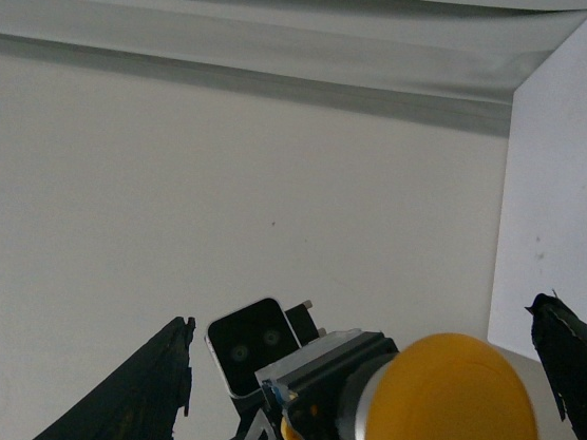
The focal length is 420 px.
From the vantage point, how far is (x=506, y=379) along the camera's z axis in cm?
7.2

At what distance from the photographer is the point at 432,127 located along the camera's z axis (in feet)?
2.57

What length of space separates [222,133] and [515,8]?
0.52 meters

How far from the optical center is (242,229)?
790 mm

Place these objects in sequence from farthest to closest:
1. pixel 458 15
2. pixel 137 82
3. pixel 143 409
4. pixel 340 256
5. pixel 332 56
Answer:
pixel 137 82 → pixel 340 256 → pixel 332 56 → pixel 458 15 → pixel 143 409

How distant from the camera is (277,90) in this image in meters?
0.81

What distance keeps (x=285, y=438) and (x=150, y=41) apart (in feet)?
2.60

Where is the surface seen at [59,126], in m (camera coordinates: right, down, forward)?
(-0.457, -0.184, 0.837)

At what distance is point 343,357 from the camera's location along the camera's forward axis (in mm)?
113

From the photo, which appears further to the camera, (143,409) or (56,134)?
(56,134)

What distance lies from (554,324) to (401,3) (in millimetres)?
569

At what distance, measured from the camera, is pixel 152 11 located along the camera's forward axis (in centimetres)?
65.8

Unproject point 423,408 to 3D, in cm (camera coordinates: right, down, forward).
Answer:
(2.2, 3.1, 6.8)

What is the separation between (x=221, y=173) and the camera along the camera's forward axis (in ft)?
2.63

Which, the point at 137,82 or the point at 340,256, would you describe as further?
the point at 137,82

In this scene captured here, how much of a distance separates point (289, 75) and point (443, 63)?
11.15 inches

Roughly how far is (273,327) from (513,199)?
63.1cm

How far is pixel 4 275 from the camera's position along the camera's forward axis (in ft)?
2.70

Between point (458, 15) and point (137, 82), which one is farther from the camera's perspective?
point (137, 82)

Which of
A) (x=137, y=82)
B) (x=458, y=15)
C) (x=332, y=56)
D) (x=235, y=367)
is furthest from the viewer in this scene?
(x=137, y=82)

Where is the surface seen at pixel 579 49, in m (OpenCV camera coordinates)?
(0.397, -0.238, 0.565)

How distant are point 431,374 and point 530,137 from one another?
2.391ft

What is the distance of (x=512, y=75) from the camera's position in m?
0.71
